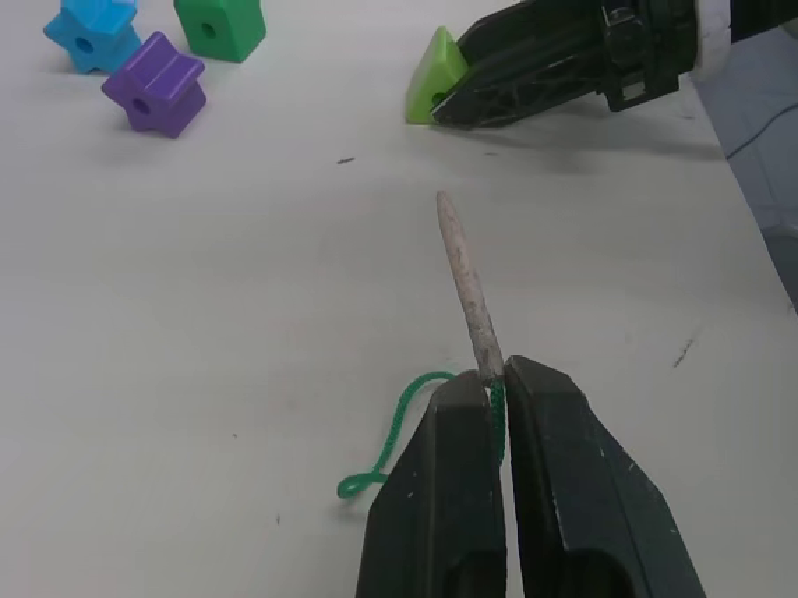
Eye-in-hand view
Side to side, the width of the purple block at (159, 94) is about 1.5 inches.
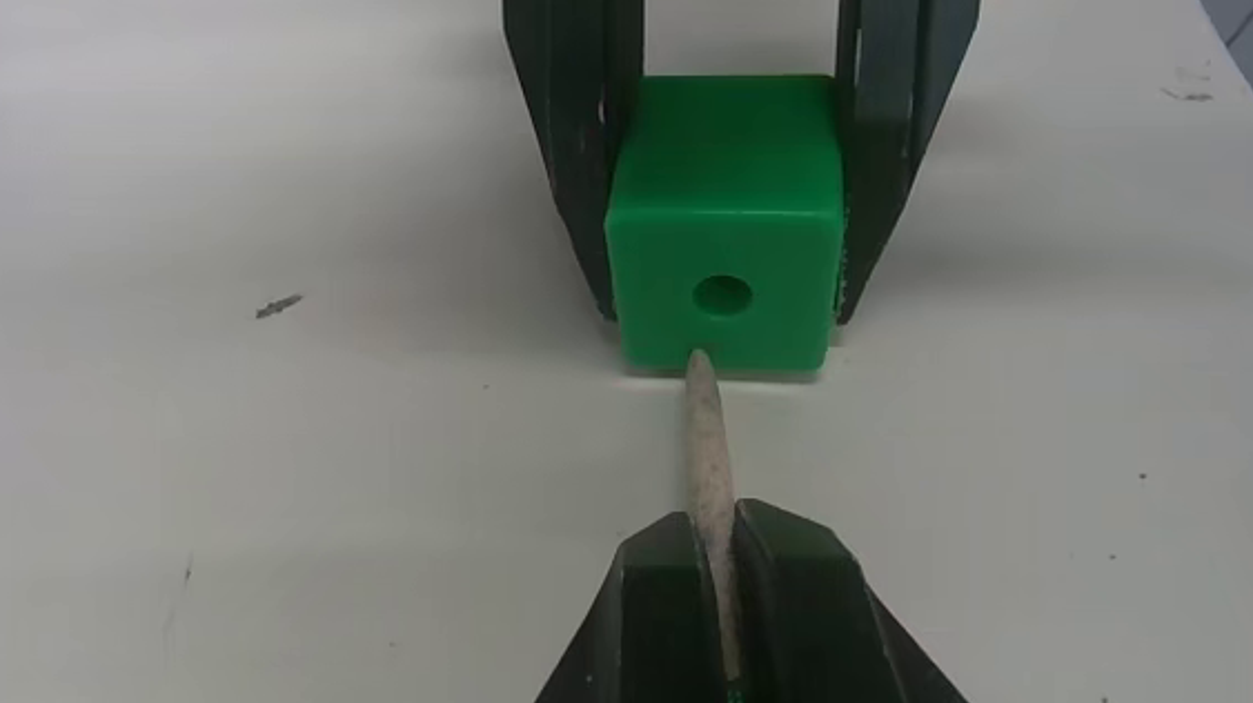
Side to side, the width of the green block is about 1.1 inches.
